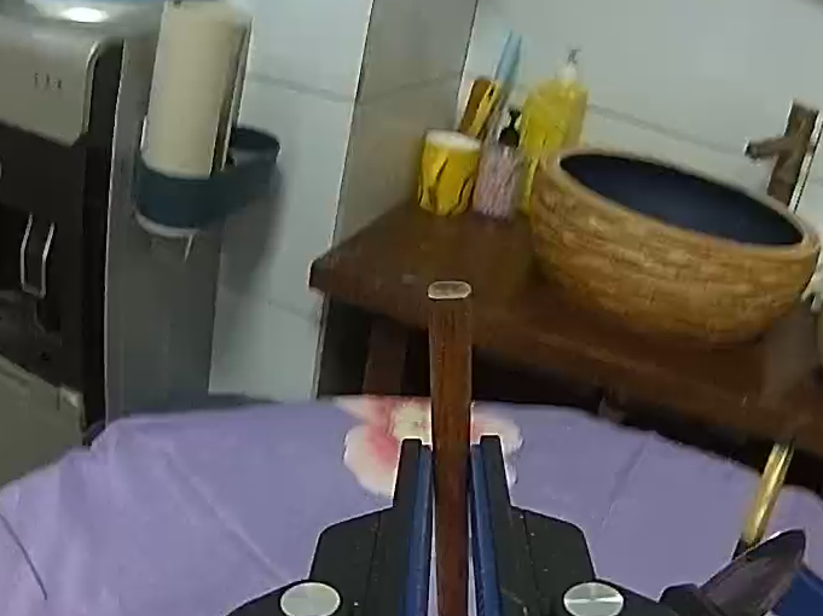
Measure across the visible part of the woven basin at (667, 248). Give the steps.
Physical span ≈ 34.4 cm
Opposite edges: (530, 200), (798, 298)
Span in pixels = √((798 − 530)² + (298 − 200)²) = 285 px
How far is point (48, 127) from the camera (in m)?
0.65
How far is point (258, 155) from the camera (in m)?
0.82
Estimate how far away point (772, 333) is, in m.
0.93
